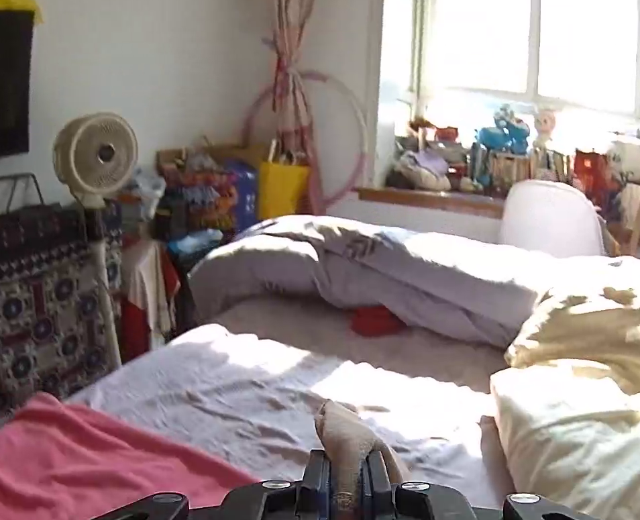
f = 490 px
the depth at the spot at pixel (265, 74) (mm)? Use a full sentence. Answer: The spot at pixel (265, 74) appears at a camera distance of 2546 millimetres.
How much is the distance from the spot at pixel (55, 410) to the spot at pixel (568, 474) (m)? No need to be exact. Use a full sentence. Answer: The distance separating the spot at pixel (55, 410) and the spot at pixel (568, 474) is roughly 0.69 metres.
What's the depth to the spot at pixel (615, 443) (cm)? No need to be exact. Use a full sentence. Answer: The distance from the camera to the spot at pixel (615, 443) is 52 centimetres.
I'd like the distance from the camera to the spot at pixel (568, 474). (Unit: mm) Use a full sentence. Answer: In this image, the depth of the spot at pixel (568, 474) is roughly 495 millimetres.
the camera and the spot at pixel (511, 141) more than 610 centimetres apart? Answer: no
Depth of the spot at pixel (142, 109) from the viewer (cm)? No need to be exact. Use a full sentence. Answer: In this image, the depth of the spot at pixel (142, 109) is roughly 207 centimetres.
